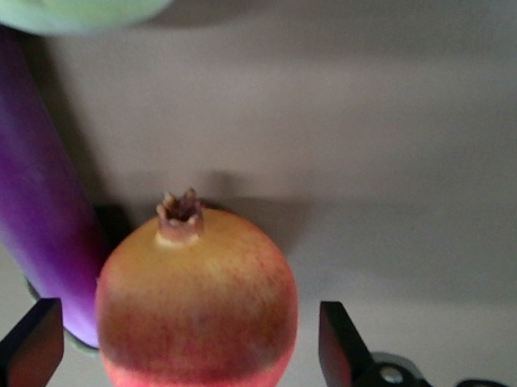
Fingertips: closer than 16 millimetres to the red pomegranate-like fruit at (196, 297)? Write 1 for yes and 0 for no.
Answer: 0
